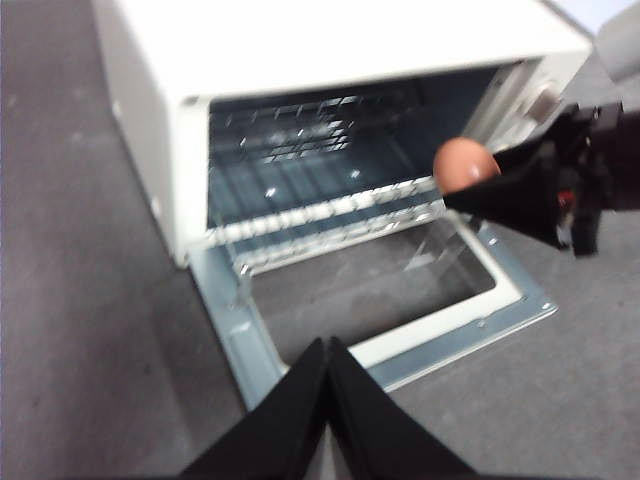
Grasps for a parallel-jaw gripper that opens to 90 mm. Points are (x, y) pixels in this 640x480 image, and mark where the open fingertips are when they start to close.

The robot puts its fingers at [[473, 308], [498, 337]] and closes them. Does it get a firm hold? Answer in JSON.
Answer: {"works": false, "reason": "too_narrow"}

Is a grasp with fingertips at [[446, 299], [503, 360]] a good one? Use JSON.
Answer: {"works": true}

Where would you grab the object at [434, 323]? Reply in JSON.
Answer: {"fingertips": [[444, 303], [495, 359]]}

